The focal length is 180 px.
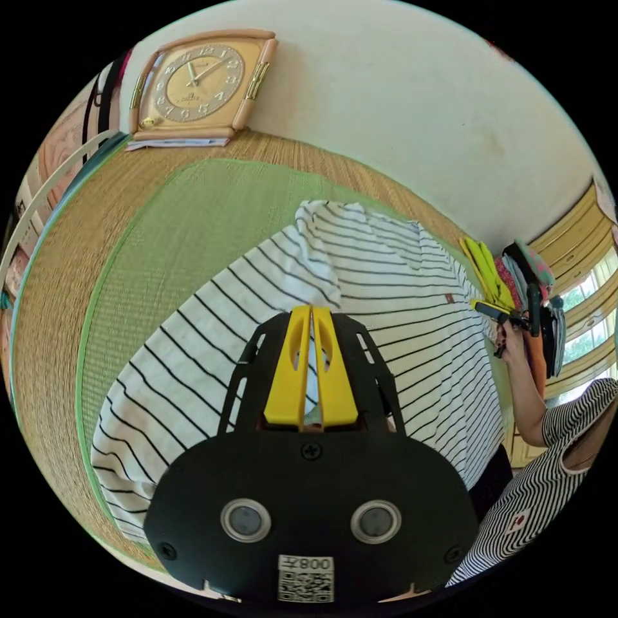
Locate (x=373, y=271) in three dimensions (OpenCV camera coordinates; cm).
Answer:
(10.7, -7.6, 30.2)

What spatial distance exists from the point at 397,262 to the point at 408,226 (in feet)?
0.702

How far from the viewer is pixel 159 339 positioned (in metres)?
0.143

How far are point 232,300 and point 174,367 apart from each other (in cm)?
9.6

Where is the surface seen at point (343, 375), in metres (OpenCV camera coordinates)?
(0.014, 0.027, 0.077)

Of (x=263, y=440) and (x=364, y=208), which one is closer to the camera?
(x=263, y=440)

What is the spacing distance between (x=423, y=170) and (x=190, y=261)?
0.869m

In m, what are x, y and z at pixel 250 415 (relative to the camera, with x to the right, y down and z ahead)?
(-0.024, 0.038, 0.062)

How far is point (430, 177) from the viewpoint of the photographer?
539 mm

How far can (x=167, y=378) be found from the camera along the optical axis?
5.23 inches

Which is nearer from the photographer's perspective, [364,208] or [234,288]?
[234,288]

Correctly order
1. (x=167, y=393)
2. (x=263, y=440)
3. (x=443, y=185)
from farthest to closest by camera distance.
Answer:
(x=443, y=185) > (x=167, y=393) > (x=263, y=440)

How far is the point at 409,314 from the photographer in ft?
0.979

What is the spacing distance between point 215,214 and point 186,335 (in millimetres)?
199

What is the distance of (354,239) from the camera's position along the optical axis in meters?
0.318

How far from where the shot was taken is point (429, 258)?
0.430m

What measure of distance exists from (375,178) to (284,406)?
733 mm

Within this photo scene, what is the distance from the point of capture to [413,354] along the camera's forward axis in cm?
26.7

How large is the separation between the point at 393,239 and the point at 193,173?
0.466 meters

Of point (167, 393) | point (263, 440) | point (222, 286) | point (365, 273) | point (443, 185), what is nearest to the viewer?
point (263, 440)

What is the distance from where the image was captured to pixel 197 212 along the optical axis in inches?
9.00

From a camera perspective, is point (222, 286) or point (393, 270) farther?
point (393, 270)

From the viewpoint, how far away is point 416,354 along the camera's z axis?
27.1 centimetres
